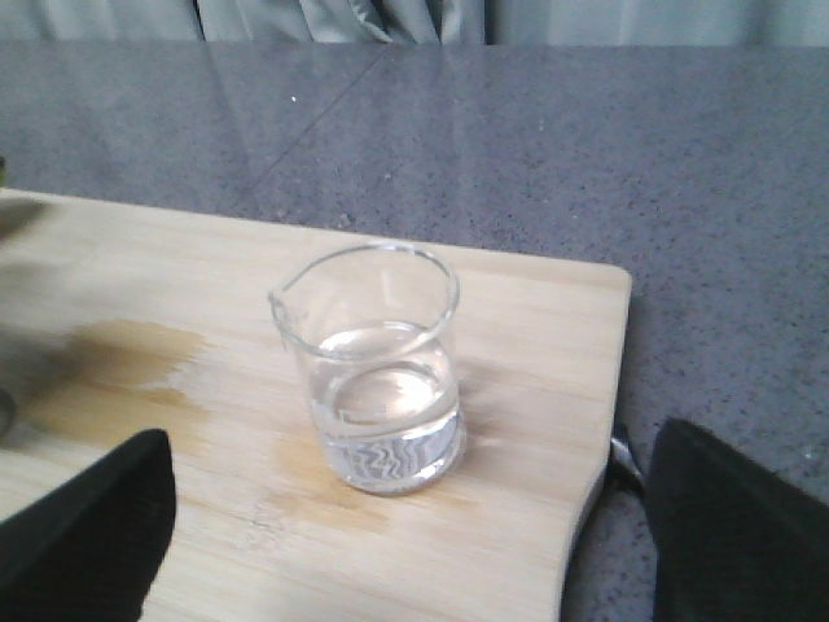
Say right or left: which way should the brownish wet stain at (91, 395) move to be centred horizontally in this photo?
right
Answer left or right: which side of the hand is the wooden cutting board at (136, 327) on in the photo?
left
